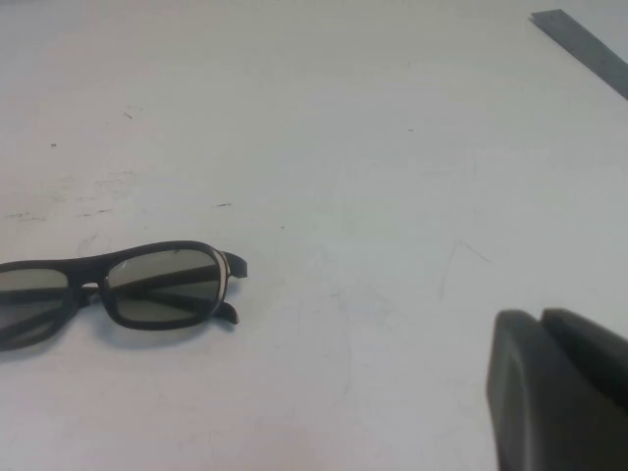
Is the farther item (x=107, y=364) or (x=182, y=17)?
(x=182, y=17)

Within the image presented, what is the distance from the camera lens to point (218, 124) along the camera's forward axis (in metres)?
0.469

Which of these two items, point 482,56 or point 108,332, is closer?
point 108,332

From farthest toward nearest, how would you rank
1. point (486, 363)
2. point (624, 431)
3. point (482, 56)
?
1. point (482, 56)
2. point (486, 363)
3. point (624, 431)

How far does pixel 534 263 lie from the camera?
0.333 m

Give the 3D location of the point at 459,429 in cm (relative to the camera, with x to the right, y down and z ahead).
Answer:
(6.5, 7.9, 26.3)

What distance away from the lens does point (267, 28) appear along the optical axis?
590 mm

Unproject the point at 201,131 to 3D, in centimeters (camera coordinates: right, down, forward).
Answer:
(-8.6, -9.0, 46.2)

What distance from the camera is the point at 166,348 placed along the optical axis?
1.018 feet

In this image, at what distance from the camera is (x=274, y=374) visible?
293 mm

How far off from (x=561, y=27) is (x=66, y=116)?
43.8 centimetres

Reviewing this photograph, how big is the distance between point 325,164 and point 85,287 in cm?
18.0

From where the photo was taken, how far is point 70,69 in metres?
0.559

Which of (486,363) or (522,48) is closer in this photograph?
(486,363)

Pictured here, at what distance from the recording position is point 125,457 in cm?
26.1

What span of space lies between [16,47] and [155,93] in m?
0.202

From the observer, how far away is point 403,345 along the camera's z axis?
299 mm

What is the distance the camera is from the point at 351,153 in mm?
426

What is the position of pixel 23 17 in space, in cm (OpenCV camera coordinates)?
(-32.0, -25.6, 66.3)

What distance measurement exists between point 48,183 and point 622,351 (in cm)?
41.4

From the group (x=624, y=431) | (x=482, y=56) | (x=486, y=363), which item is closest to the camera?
(x=624, y=431)

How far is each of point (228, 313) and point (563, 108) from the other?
0.295 meters

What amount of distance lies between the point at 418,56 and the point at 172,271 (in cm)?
31.5
